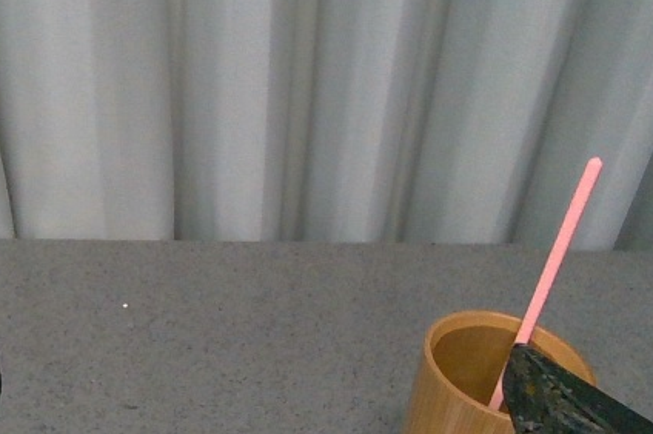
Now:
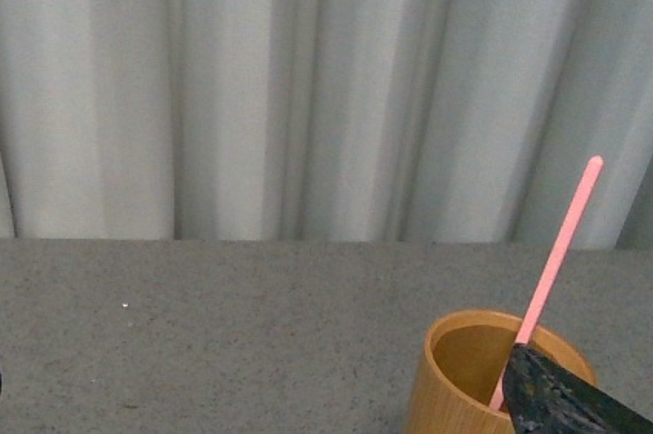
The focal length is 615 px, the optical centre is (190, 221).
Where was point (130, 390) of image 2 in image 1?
[130, 390]
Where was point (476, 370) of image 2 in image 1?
[476, 370]
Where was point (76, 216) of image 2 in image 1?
[76, 216]
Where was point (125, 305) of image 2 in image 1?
[125, 306]
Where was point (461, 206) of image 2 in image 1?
[460, 207]
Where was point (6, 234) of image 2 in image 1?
[6, 235]
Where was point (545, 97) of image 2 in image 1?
[544, 99]
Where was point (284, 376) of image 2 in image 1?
[284, 376]
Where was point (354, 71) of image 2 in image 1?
[354, 72]
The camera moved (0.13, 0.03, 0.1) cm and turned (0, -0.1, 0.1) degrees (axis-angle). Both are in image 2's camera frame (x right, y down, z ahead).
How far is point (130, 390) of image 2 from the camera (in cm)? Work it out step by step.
In image 1: (130, 390)
Lens distortion: small
With the camera's turn undone = (130, 390) rotated by (0, 0.1, -0.1) degrees = (131, 390)
Parallax in x = 131 − 130 = 1 px, too small to triangulate
Estimated depth ≈ 46.4 cm
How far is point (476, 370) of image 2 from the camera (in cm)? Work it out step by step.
In image 1: (476, 370)
Lens distortion: small
With the camera's turn undone = (476, 370) rotated by (0, 0.1, -0.1) degrees = (478, 370)
Parallax in x = 478 − 476 = 2 px, too small to triangulate
Estimated depth ≈ 36.6 cm
